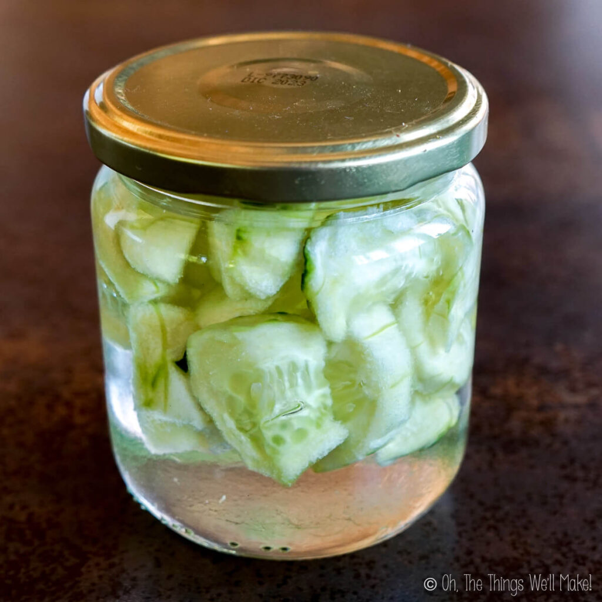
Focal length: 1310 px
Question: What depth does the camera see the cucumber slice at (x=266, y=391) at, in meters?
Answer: Roughly 0.23 m from the viewpoint.

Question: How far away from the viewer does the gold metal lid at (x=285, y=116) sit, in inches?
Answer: Approximately 9 in.

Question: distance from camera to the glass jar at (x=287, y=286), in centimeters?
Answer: The camera is 23 cm from the glass jar at (x=287, y=286).

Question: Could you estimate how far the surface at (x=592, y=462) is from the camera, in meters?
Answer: That's 0.29 m.

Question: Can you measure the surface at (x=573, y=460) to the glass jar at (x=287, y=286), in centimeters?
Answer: It comes to 9 cm.

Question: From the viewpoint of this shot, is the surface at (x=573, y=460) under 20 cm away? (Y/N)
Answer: N

